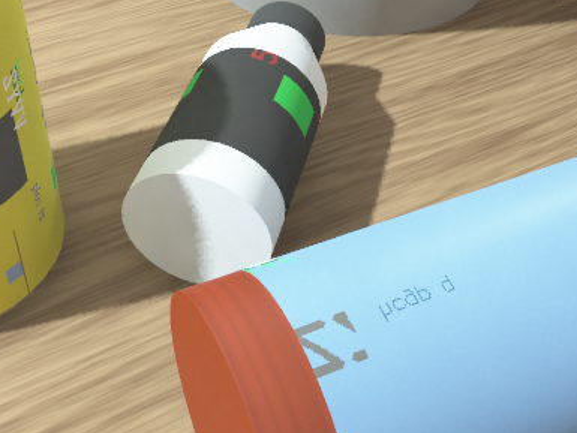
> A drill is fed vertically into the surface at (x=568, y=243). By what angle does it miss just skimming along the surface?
about 81 degrees
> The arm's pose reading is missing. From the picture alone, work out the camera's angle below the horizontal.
about 46 degrees
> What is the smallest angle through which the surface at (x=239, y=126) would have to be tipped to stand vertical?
about 75 degrees
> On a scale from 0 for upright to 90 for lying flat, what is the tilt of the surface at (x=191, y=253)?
about 0 degrees
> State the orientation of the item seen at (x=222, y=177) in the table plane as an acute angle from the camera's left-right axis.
about 76 degrees
